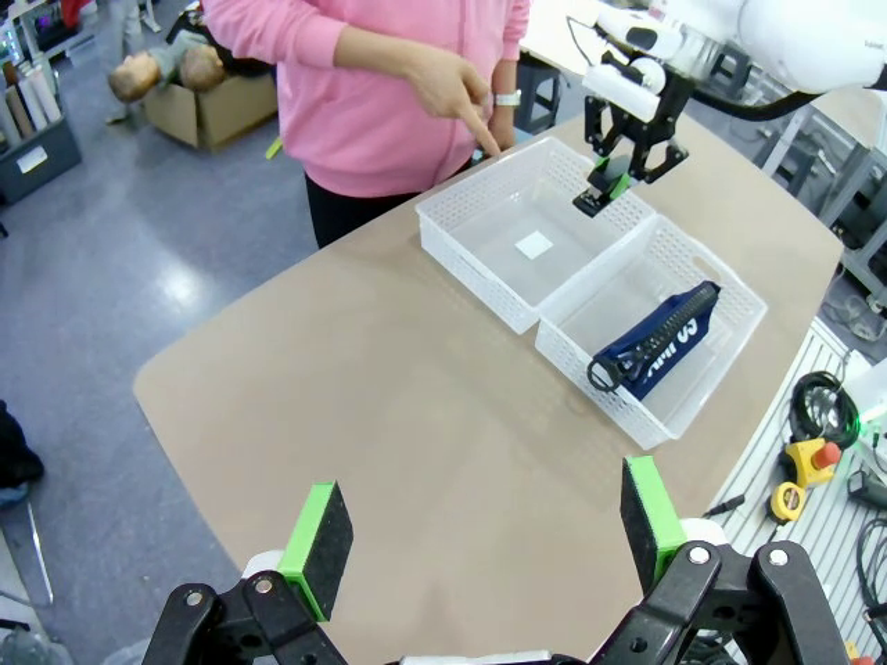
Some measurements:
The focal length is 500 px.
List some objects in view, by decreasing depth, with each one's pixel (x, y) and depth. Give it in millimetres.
- black stool: [732, 82], 2783 mm
- black stool: [796, 166], 2202 mm
- black stool: [532, 72], 1936 mm
- cardboard box: [209, 119], 1931 mm
- gray storage bin: [53, 151], 1884 mm
- white paper square: [36, 157], 1817 mm
- mannequin head: [136, 75], 1757 mm
- mannequin head: [201, 69], 1733 mm
- wristwatch: [501, 100], 873 mm
- black coiled cable: [821, 406], 763 mm
- white plastic basket: [512, 232], 728 mm
- white plastic basket: [657, 261], 720 mm
- white paper square: [535, 244], 720 mm
- navy blue pouch: [636, 362], 539 mm

